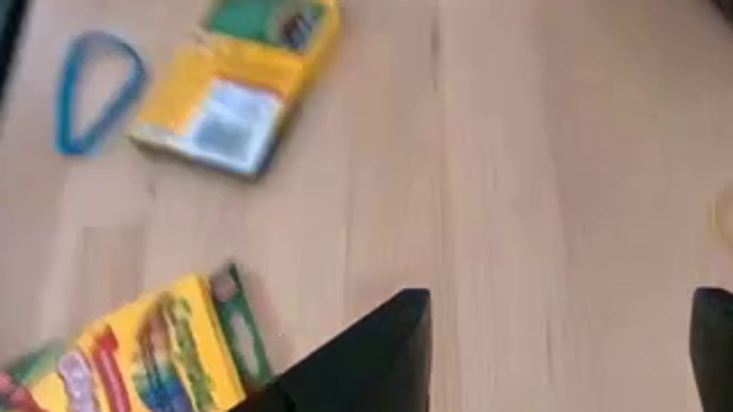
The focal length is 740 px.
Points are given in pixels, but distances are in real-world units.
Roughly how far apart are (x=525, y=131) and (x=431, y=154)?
44mm

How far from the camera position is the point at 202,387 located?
31.0 cm

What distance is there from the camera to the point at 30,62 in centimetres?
43.3

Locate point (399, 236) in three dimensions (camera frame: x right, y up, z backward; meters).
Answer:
(0.016, -0.013, -0.326)

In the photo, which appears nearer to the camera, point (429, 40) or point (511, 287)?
point (511, 287)

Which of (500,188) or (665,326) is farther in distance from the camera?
(500,188)

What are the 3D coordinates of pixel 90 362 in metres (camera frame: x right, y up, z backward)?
(-0.110, -0.064, -0.328)

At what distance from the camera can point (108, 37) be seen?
42.6cm

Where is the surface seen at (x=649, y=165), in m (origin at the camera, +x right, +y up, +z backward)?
(0.122, 0.017, -0.307)

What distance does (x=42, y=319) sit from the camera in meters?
0.36

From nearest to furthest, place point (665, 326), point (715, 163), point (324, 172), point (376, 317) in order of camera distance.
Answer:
point (376, 317)
point (665, 326)
point (715, 163)
point (324, 172)

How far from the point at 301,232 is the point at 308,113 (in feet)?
0.21

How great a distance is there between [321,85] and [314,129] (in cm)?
2.5

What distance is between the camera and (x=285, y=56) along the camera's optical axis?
373mm

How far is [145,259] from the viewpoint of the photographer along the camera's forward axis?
357mm

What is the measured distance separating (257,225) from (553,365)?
14.6 centimetres

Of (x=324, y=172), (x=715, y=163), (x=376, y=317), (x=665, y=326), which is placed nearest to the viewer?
(x=376, y=317)

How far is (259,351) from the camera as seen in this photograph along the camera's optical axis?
12.58 inches

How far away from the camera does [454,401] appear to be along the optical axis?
28.9 cm

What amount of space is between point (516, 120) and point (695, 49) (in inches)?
3.58

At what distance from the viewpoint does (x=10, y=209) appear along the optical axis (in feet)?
1.28

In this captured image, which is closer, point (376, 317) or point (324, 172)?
point (376, 317)

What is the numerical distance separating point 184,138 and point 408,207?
4.46 inches
